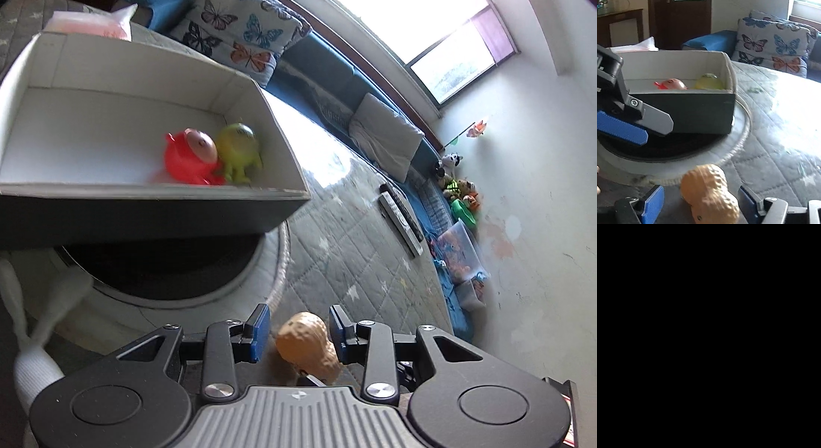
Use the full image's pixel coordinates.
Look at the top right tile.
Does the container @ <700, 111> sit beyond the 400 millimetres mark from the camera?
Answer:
No.
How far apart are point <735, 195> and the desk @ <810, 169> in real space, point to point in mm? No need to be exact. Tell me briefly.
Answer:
~119 millimetres
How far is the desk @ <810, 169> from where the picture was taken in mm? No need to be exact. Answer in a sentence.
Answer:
It's 244 millimetres away.
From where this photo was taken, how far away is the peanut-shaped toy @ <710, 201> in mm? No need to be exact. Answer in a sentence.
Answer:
That's 166 millimetres.
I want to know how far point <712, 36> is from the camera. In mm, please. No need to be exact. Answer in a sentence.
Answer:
The depth is 1507 millimetres.
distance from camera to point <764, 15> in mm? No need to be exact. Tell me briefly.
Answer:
Around 1564 millimetres.
